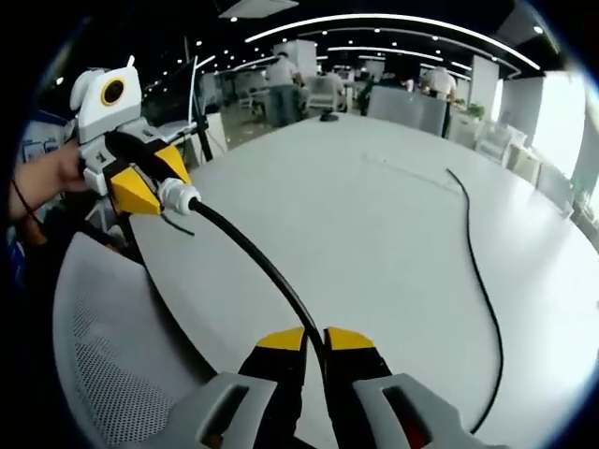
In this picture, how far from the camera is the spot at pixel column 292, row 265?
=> Approximately 27.8 cm.
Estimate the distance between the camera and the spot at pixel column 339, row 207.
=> 36.9 cm, roughly.
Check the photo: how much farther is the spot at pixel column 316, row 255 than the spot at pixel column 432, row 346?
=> Estimated 11.4 cm.
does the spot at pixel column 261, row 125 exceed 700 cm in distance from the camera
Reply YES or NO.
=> NO
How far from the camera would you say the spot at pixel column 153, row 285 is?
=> The spot at pixel column 153, row 285 sits about 26.2 cm away.
